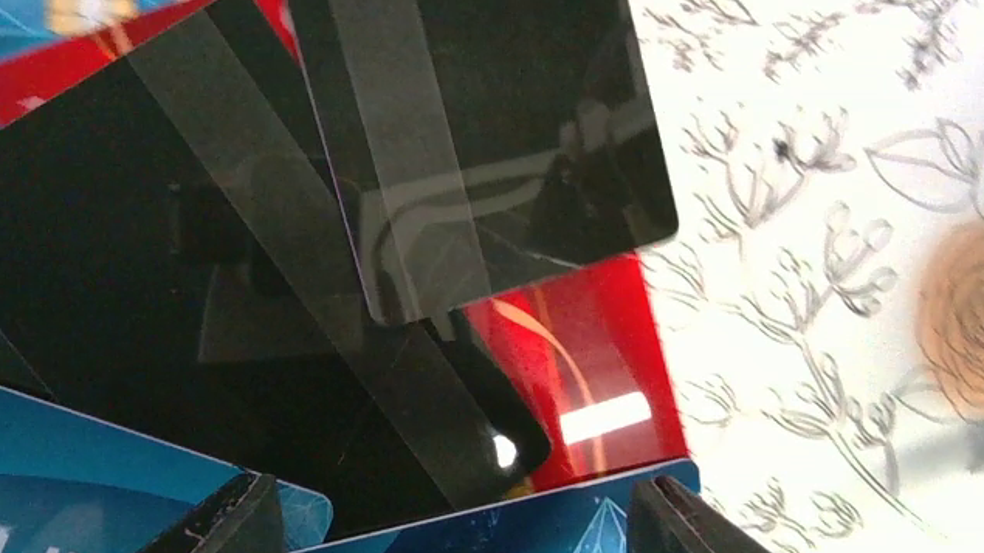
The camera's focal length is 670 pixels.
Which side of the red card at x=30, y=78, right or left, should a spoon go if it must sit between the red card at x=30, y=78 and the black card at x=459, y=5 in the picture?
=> Right.
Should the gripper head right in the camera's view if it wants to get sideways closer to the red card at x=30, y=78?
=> No.
